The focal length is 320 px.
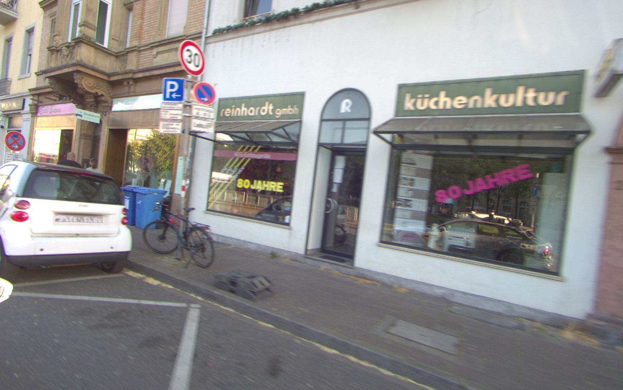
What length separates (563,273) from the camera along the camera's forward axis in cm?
454

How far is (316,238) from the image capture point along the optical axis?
705 centimetres

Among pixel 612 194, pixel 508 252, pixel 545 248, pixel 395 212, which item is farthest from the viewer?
pixel 508 252

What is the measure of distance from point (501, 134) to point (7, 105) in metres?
21.8

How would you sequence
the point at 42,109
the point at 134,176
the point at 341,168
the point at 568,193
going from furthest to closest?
1. the point at 42,109
2. the point at 134,176
3. the point at 341,168
4. the point at 568,193

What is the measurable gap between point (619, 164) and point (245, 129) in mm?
6058

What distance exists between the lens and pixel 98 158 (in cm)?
1111

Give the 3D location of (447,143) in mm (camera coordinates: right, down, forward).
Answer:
(2492, -1072, 5925)

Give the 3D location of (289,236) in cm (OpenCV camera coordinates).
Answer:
(-51, 69, 698)

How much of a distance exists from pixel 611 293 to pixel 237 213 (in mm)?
7112

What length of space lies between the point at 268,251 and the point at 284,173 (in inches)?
189

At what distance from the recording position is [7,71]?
16859mm

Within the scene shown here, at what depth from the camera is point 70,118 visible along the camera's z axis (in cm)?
1243

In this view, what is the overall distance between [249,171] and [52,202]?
17.2 ft

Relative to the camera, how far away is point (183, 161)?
8.85m

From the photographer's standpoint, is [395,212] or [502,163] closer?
[395,212]

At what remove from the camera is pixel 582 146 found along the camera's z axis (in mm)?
4408

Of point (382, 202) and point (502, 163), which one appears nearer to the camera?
point (382, 202)

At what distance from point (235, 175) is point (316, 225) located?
120 inches

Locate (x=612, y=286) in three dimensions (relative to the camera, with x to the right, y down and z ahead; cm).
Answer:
(397, 105, 424)

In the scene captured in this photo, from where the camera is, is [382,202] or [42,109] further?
[42,109]

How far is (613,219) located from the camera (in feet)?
14.0

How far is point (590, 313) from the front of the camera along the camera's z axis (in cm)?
437
